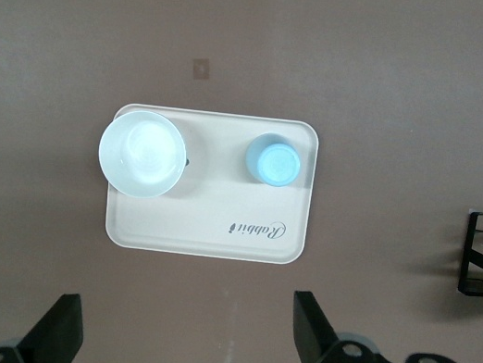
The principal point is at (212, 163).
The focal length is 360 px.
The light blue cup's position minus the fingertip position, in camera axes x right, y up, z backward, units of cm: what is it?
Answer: (8.8, 6.2, -28.5)
